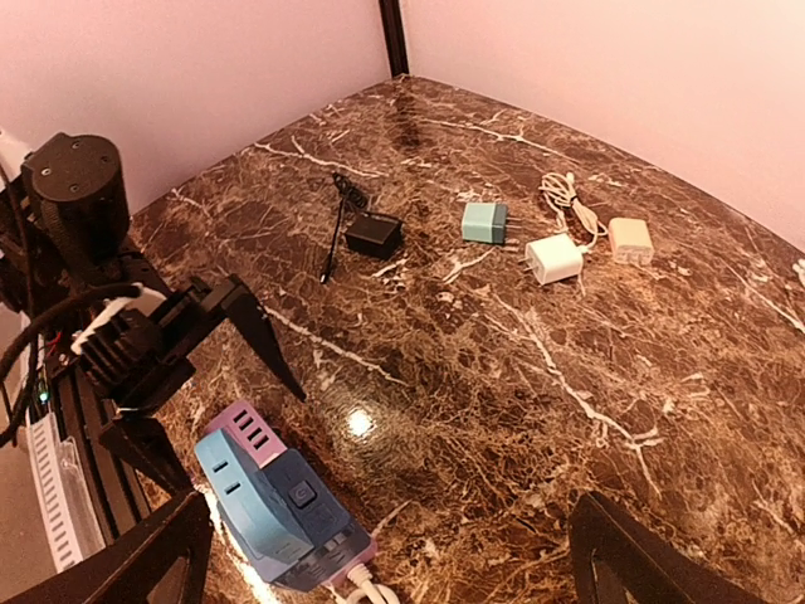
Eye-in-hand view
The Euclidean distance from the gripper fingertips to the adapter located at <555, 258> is 34 cm.
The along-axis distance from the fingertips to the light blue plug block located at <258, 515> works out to 4 cm.
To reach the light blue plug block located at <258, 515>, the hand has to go left.
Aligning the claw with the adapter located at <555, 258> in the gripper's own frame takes 15 cm right and 4 cm down.
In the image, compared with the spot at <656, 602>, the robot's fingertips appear higher.
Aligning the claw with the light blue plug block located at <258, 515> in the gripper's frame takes 5 cm left and 6 cm down.
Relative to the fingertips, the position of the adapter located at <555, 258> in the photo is higher.
